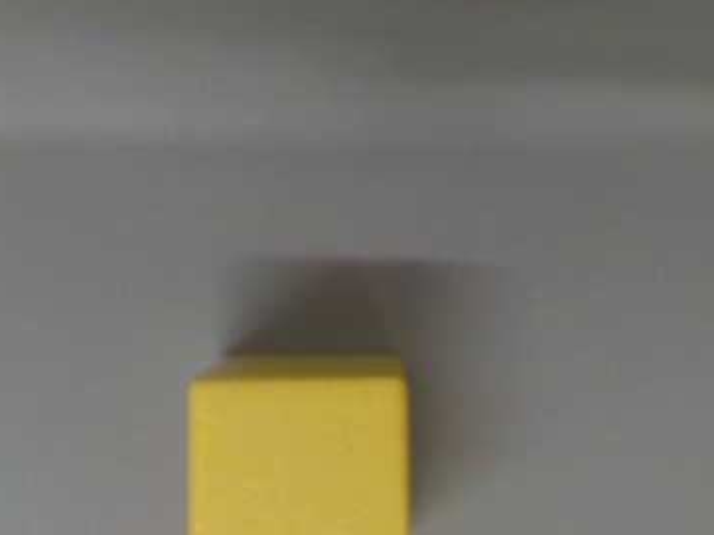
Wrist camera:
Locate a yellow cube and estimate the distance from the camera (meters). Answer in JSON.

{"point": [300, 480], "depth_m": 0.24}

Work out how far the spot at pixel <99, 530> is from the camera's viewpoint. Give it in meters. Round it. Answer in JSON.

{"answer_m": 0.29}

